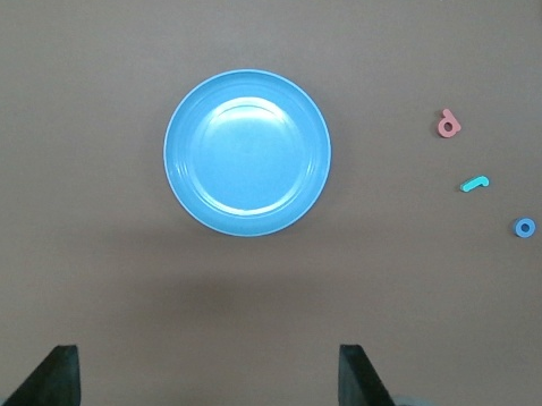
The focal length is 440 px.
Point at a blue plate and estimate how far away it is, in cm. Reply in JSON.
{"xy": [248, 141], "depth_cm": 53.8}
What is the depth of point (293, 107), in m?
0.527
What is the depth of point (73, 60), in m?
0.531
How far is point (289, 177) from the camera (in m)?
0.542
